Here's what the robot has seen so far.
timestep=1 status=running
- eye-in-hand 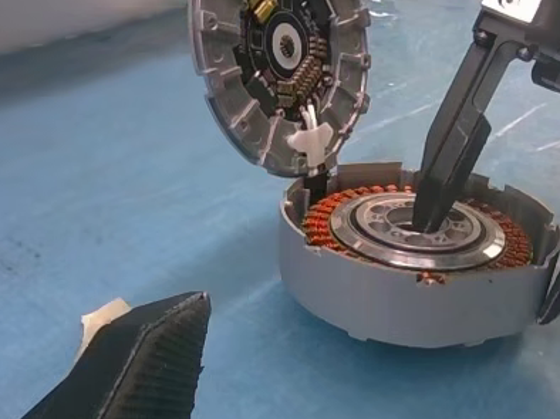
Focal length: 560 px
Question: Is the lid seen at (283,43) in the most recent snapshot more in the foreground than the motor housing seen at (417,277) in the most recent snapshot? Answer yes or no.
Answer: no

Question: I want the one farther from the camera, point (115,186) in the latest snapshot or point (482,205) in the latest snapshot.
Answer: point (115,186) in the latest snapshot

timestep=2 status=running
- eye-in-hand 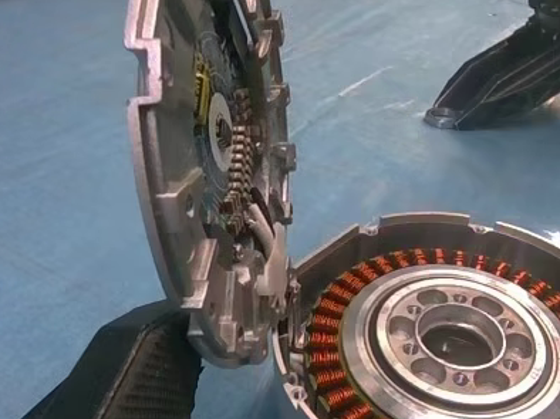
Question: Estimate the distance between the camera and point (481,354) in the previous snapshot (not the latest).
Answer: 172 millimetres

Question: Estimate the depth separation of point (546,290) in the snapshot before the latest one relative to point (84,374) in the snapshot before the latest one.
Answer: 93 millimetres

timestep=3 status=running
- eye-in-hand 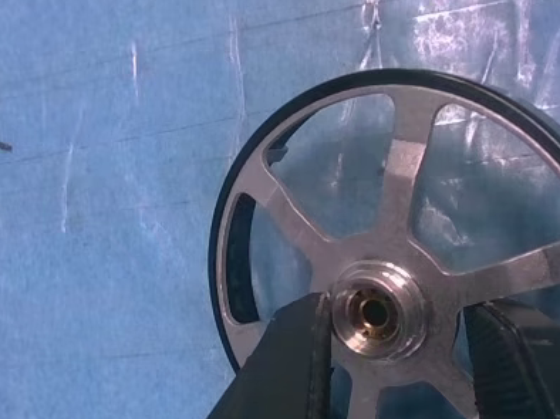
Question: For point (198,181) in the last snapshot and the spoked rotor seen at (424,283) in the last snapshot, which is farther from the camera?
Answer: point (198,181) in the last snapshot

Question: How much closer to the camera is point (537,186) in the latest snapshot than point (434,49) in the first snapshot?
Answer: 359 millimetres

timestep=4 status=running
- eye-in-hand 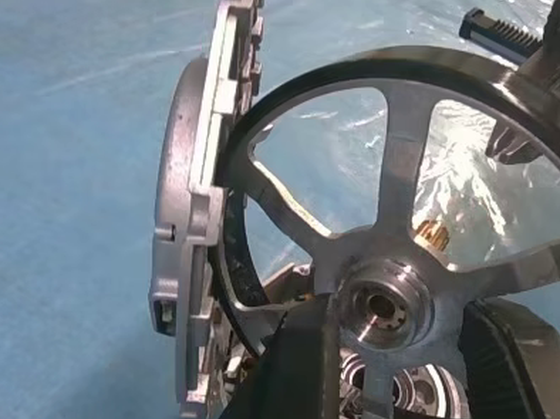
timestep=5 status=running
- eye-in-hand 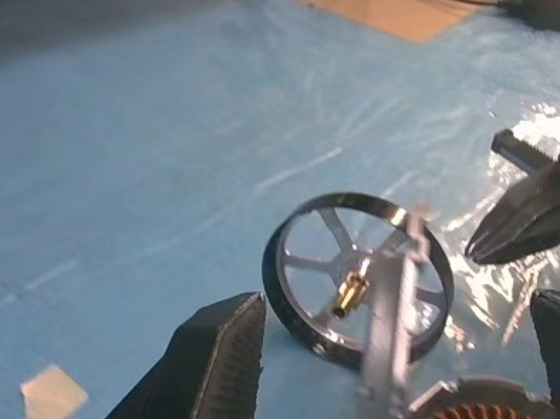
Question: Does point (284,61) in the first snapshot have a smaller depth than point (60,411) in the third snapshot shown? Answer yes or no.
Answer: no

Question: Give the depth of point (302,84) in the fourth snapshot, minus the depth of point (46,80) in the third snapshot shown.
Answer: -61 millimetres

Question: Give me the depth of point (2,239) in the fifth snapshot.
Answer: 305 millimetres

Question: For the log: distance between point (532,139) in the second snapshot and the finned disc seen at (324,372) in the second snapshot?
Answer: 216 millimetres

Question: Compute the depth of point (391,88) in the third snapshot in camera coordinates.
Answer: 108 millimetres

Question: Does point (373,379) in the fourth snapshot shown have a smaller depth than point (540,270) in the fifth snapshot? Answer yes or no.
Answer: yes

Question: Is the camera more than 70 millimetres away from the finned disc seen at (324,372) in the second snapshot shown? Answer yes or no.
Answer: yes

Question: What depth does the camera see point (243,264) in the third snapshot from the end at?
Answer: 122 millimetres

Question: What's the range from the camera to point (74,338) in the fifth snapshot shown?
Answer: 255 millimetres

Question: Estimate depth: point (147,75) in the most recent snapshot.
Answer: 495 millimetres

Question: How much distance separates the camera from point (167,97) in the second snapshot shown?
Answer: 73 millimetres

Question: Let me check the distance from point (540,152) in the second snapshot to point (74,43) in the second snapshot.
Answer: 318 millimetres

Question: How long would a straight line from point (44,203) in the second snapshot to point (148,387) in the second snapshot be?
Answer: 186 millimetres

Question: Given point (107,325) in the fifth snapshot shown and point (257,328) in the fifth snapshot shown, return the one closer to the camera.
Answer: point (257,328) in the fifth snapshot shown

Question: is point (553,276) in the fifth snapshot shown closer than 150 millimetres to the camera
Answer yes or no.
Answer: no

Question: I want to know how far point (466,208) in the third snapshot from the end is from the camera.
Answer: 118 millimetres

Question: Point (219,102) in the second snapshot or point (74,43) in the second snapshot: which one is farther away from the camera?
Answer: point (74,43) in the second snapshot

